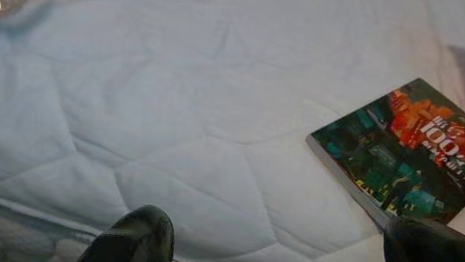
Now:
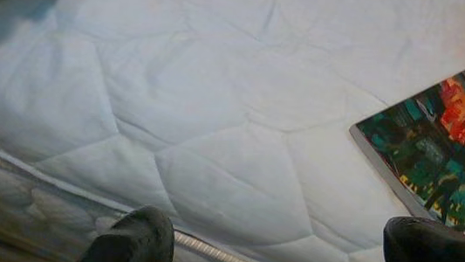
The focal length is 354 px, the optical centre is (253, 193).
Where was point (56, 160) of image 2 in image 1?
[10, 182]
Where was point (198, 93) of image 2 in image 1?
[156, 110]
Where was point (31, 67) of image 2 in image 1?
out of view
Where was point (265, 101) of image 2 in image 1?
[223, 115]
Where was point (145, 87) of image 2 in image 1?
[102, 106]
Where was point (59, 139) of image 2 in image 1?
[14, 160]
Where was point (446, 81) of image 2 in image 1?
[393, 93]
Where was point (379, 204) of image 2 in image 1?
[338, 208]
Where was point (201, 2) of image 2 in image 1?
[157, 25]
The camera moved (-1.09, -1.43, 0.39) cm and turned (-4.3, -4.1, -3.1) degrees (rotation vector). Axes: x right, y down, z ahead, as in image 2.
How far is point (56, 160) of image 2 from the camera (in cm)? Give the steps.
Match in image 1: (10, 182)
Lens distortion: small
Corrected for the turn = (10, 182) rotated by (4.3, 4.1, 3.1) degrees = (46, 144)
Disparity in y = 144 - 160 = -16 px
Pixels from centre = 144 - 193 = -49 px
Depth = (focal length × move down - pixels from centre × move ahead) / disparity = (354 × (-1.43) - (-49) × 0.39) / (-16) = (-506.22 - (-19.11)) / (-16) = -487.11 / (-16) = 30.4 cm
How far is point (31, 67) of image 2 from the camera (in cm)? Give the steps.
Match in image 1: out of view, so can't triangulate
Estimated depth ≈ 29.1 cm
